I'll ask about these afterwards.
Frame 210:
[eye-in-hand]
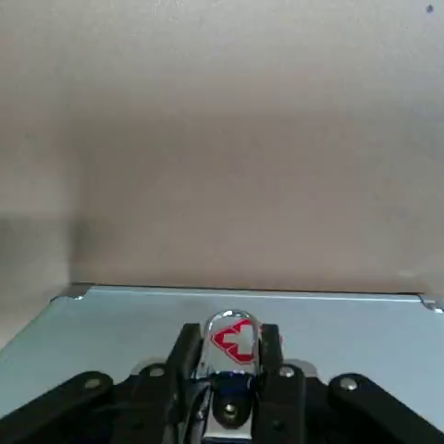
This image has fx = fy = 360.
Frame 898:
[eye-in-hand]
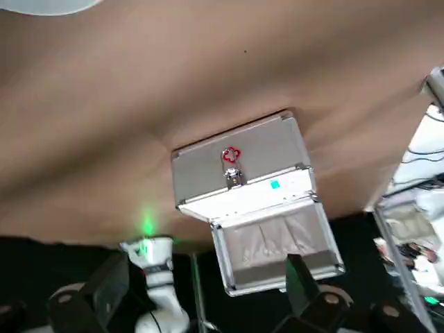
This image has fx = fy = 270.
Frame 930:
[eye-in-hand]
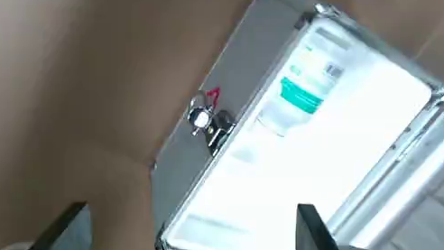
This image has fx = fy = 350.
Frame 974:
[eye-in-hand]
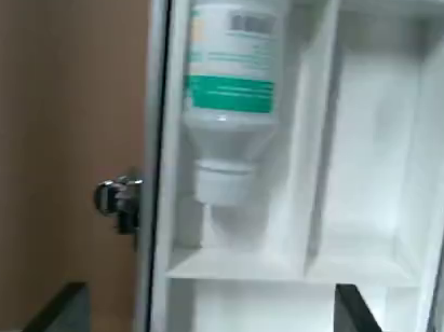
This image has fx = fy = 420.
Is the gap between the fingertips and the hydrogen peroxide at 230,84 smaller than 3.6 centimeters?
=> No.
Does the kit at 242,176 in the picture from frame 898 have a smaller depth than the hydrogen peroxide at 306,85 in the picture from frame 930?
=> No.
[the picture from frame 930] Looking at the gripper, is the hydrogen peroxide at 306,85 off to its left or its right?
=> right
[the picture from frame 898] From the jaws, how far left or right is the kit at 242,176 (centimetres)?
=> 3.7 right
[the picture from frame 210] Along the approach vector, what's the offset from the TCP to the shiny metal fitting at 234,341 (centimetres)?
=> 1.2
